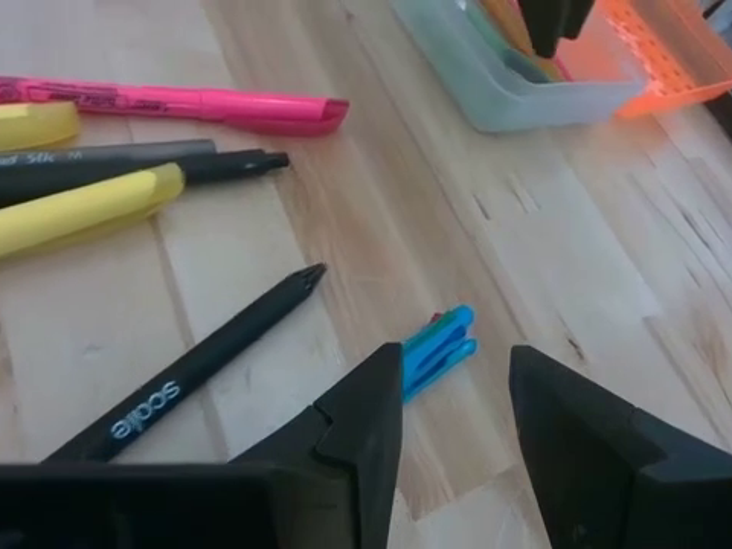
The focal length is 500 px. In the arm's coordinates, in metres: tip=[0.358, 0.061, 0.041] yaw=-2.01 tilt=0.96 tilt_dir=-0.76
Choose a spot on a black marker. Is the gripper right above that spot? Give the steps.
Black marker: pixel (197, 374)
Going straight down, the gripper lands at: (363, 427)
Error right in the picture: about -0.052 m
Error up in the picture: about 0.008 m
Picture right, in the arm's axes = (cos(yaw), sin(yaw)) = (cos(-2.01), sin(-2.01)) = (-0.425, -0.905)
Picture up, in the arm's axes = (-sin(yaw), cos(yaw)) = (0.905, -0.425)
Move = error right * picture right + error up * picture up = -0.052 * (-0.425, -0.905) + 0.008 * (0.905, -0.425) = (0.029, 0.044) m
New position = tip + move = (0.358, 0.061) + (0.029, 0.044) = (0.387, 0.105) m
Distance to move = sqrt(0.029^2 + 0.044^2) = 0.053 m
Lined up (within 0.02 m)? 0.053 >= 0.02, so no
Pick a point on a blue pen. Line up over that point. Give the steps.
Blue pen: pixel (433, 349)
Going straight down, the gripper lands at: (363, 427)
Error right in the picture: about 0.021 m
Error up in the picture: about 0.026 m
Picture right, in the arm's axes = (cos(yaw), sin(yaw)) = (cos(-2.01), sin(-2.01)) = (-0.425, -0.905)
Picture up, in the arm's axes = (-sin(yaw), cos(yaw)) = (0.905, -0.425)
Move = error right * picture right + error up * picture up = 0.021 * (-0.425, -0.905) + 0.026 * (0.905, -0.425) = (0.015, -0.030) m
New position = tip + move = (0.358, 0.061) + (0.015, -0.030) = (0.373, 0.031) m
Distance to move = sqrt(0.015^2 + (-0.030)^2) = 0.034 m
Lined up before moving (within 0.02 m)? 0.034 >= 0.02, so no
